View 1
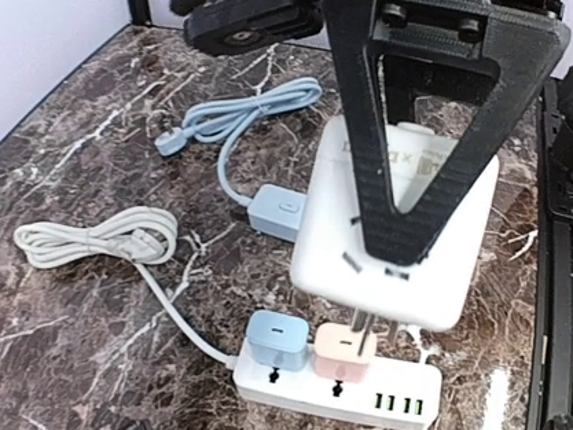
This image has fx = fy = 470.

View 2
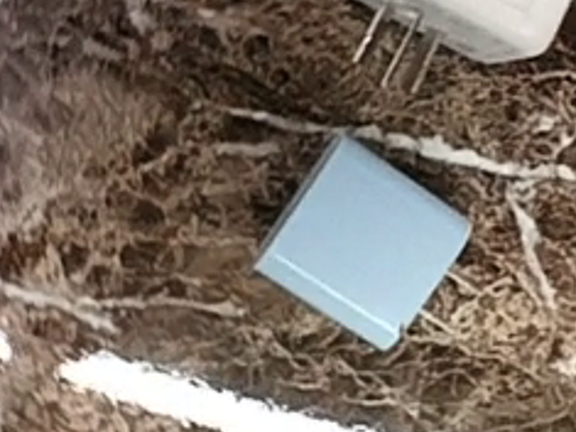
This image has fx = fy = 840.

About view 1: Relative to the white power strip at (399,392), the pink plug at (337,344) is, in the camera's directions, 4.6 cm left, 4.5 cm up and 1.8 cm back.
